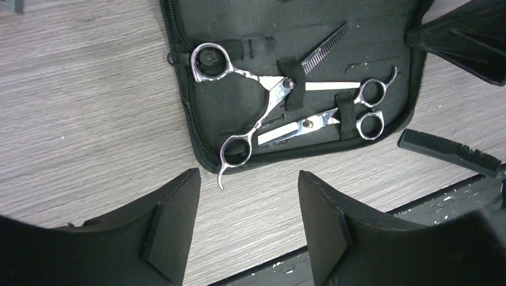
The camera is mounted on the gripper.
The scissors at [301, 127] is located 4 inches from the end effector's fingertips.
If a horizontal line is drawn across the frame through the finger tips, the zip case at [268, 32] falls above it.
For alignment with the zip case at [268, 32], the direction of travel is right.
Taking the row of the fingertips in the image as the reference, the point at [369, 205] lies below it.
